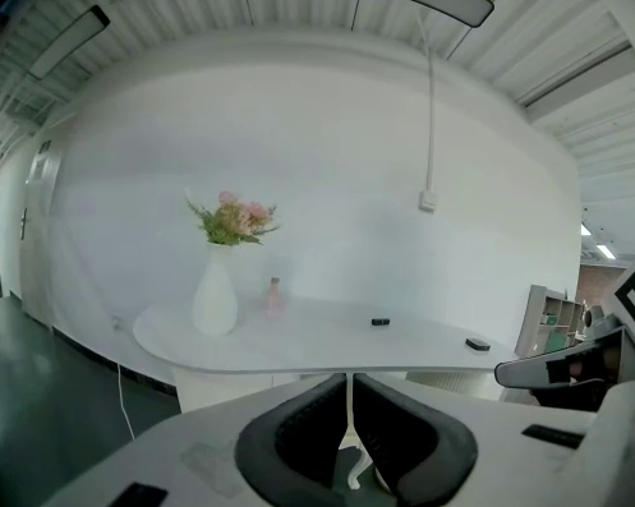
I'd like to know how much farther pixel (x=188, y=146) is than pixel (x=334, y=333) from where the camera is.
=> 41.1 cm.
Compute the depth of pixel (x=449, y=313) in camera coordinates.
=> 84.9 cm.
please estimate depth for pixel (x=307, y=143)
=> 89.0 cm.
